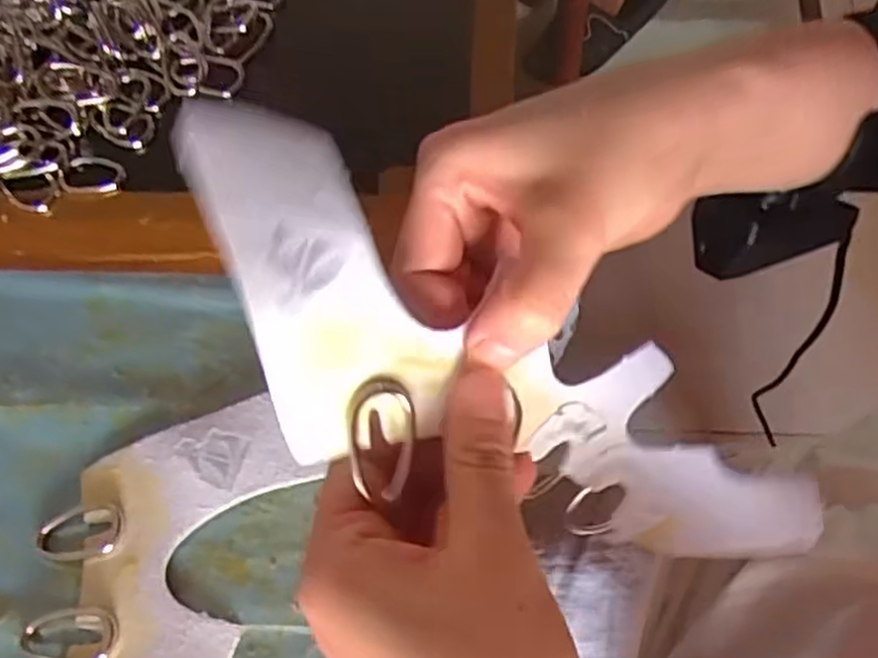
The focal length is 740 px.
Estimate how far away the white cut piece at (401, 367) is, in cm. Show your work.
Edge pixels: (171, 129), (814, 547)
Physical span ≈ 23.1 cm
Span in the image = √((814 - 171)² + (547 - 129)²) = 767 px
Distance = focal length × physical span / span in the image = 740 × 23.1 / 767 = 22.3 cm
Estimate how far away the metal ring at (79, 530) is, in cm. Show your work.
Edge pixels: (37, 535), (120, 533)
Physical span ≈ 3.0 cm
Span in the image = √((120 - 37)² + (535 - 533)²) = 83 px
Distance = focal length × physical span / span in the image = 740 × 3.0 / 83 = 26.7 cm
